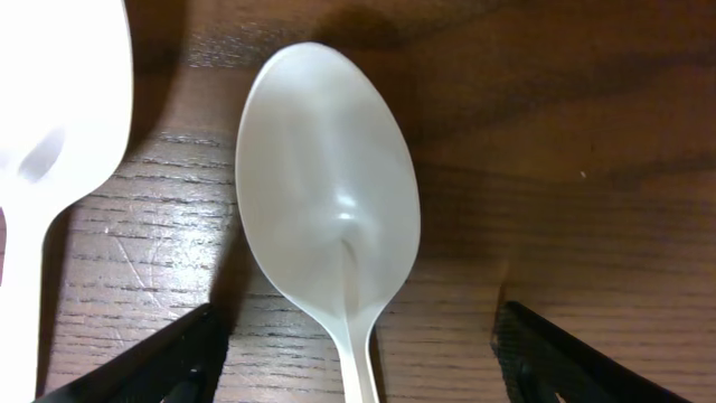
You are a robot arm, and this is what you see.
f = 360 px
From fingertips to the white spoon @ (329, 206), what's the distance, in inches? about 1.4in
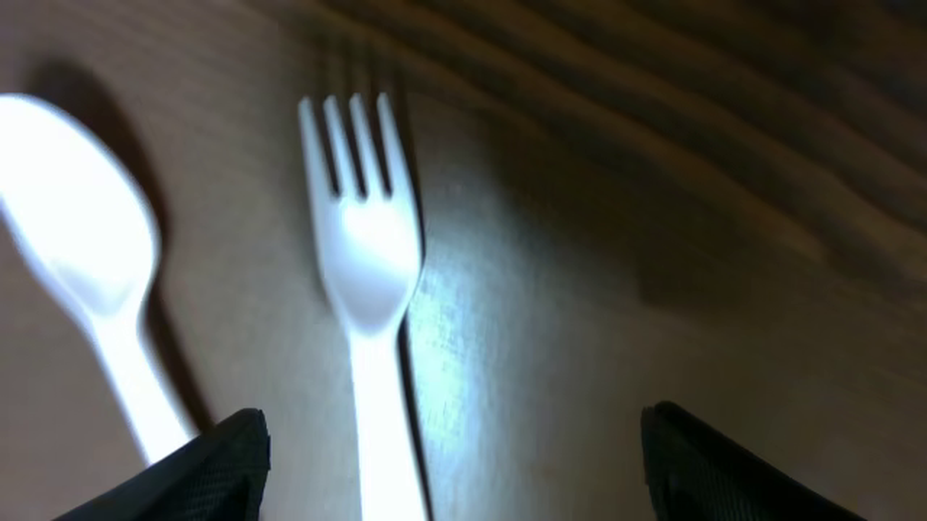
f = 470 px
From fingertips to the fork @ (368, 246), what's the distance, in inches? about 1.9in
